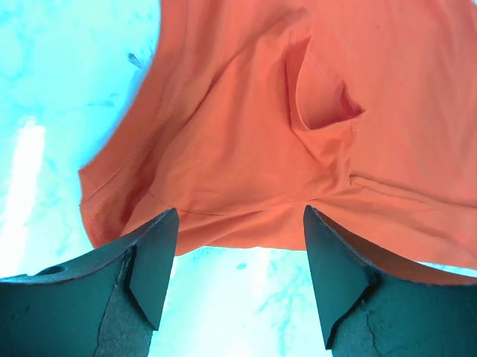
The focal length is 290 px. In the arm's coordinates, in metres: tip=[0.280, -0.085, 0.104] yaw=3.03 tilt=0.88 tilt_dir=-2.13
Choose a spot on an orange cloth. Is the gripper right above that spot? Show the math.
Orange cloth: pixel (276, 107)
Where the gripper would land: (188, 192)
Offset right in the picture ≈ 0.083 m
Offset up in the picture ≈ 0.070 m
Picture right, in the arm's axes = (cos(yaw), sin(yaw)) = (cos(3.03), sin(3.03)) = (-0.994, 0.111)
Picture up, in the arm's axes = (-sin(yaw), cos(yaw)) = (-0.111, -0.994)
Move = offset right · picture right + offset up · picture up = 0.083 · (-0.994, 0.111) + 0.070 · (-0.111, -0.994) = (-0.090, -0.060) m
New position = tip + move = (0.280, -0.085) + (-0.090, -0.060) = (0.190, -0.145) m
Length of the move = √((-0.090)² + (-0.060)²) = 0.108 m
Lined up (within 0.02 m)? 0.108 ≥ 0.02, so no
